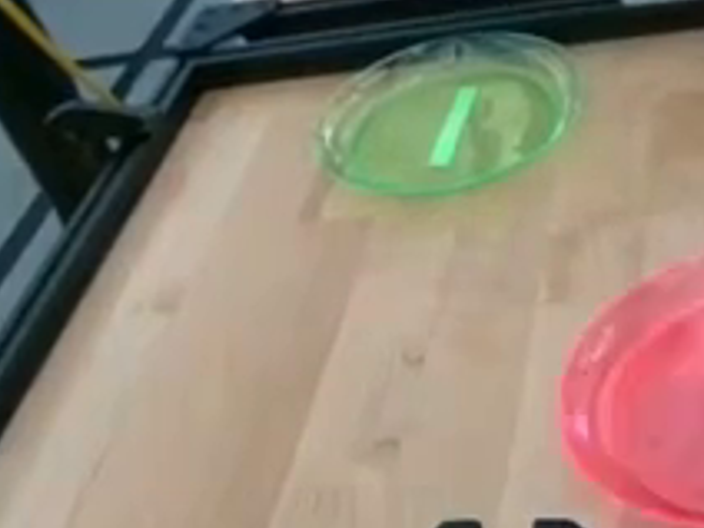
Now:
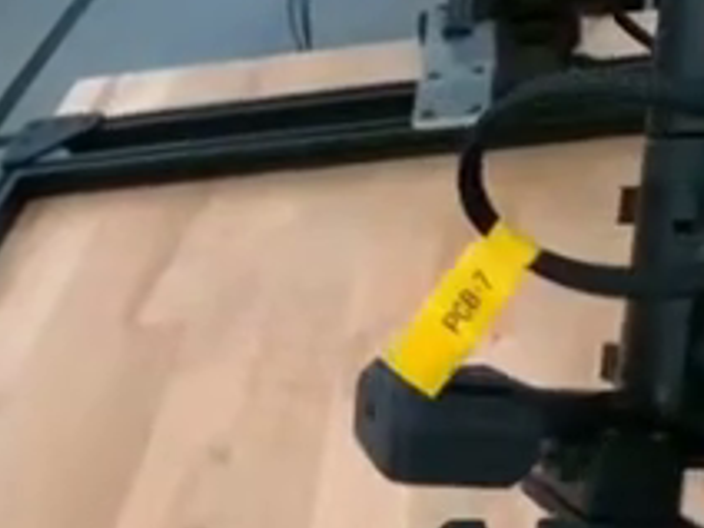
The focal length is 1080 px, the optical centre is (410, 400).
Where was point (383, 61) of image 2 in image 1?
out of view
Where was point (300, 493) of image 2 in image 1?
[501, 404]
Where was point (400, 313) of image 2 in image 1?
[610, 209]
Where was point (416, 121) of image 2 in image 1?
out of view
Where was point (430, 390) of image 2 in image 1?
moved
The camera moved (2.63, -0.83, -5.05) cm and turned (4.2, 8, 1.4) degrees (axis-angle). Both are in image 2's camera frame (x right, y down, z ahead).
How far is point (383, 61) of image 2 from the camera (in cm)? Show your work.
In image 1: out of view, so can't triangulate
Estimated depth ≈ 78.9 cm
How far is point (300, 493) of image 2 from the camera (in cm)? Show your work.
In image 1: (501, 404)
Lens distortion: small
Without the rotation = (501, 404) rotated by (-4.2, -8, -1.4) degrees = (351, 483)
Parallax in x = 351 - 300 = 51 px
Pixels from centre = 351 - 410 = -59 px
Depth = (focal length × move right - pixels from centre × move ahead) / parallax = (1080 × 2.63 - (-59) × (-5.05)) / 51 = (2840.4 - 297.95) / 51 = 2542.45 / 51 = 49.9 cm
